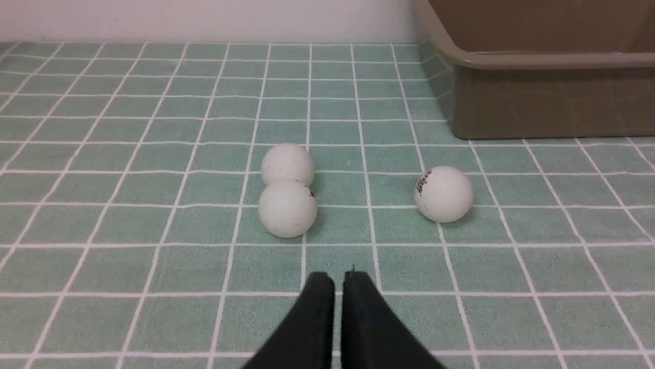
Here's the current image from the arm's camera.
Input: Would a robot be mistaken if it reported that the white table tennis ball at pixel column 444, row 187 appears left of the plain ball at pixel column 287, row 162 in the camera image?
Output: Yes
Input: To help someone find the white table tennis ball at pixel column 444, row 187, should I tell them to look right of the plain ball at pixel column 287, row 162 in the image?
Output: Yes
